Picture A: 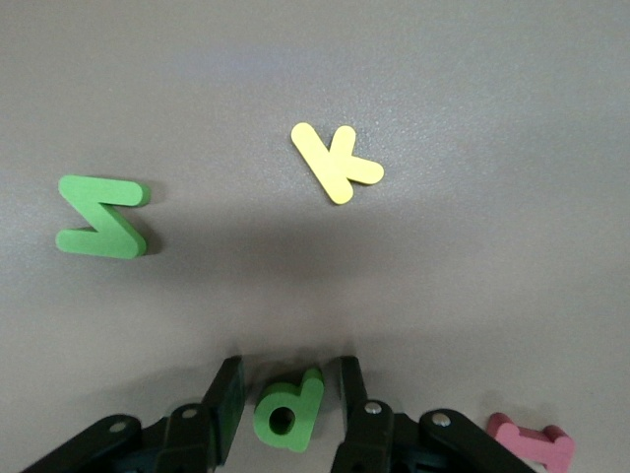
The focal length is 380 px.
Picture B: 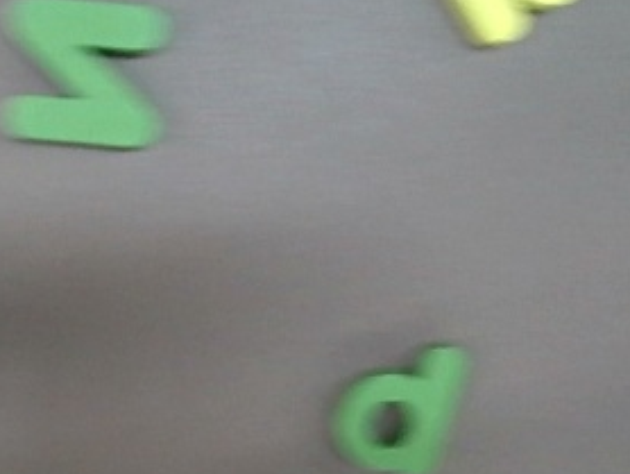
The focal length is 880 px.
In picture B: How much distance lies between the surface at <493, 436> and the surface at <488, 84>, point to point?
3.3 inches
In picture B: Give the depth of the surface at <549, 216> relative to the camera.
8.5 inches
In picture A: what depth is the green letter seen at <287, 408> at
6.1 inches
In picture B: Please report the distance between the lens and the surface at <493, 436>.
8.5 inches
